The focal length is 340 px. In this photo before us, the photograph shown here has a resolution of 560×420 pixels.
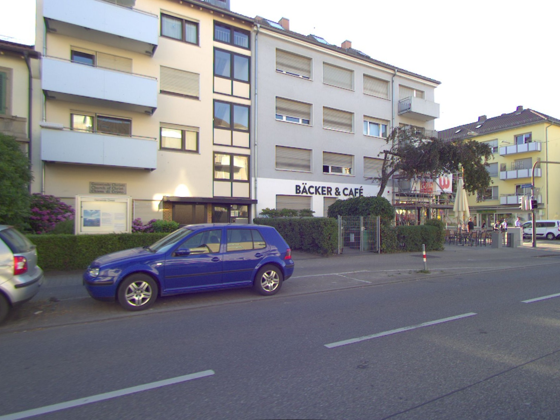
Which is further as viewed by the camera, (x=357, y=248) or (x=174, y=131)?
(x=174, y=131)

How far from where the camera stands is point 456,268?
34.7 feet

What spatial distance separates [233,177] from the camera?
854 inches

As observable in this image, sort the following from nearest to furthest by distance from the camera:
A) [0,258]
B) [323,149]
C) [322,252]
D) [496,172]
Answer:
1. [0,258]
2. [322,252]
3. [323,149]
4. [496,172]

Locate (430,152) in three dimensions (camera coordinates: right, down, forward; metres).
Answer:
(6.95, -2.53, 15.63)

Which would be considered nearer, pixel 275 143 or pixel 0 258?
pixel 0 258

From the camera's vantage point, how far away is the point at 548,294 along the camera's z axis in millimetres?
6608

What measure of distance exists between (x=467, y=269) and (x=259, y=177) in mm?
12355

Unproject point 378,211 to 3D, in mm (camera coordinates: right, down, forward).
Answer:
(4493, 59, 15441)

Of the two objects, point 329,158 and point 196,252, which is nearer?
point 196,252

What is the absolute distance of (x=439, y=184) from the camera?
24.0 meters

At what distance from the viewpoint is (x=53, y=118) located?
15.3 meters

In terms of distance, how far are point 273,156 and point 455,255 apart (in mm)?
11229

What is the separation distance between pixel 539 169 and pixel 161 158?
129 ft

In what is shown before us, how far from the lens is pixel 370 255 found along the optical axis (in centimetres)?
1328

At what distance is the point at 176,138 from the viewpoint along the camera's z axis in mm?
18178

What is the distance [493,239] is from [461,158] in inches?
280

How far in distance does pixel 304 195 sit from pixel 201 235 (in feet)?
46.4

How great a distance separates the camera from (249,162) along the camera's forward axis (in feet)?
64.7

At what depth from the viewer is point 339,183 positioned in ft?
74.7

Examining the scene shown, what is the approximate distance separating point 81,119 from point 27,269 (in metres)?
12.7

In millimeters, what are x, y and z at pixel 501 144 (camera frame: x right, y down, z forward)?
(25609, -7338, 38898)

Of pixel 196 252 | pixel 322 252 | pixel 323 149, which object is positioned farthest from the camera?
pixel 323 149
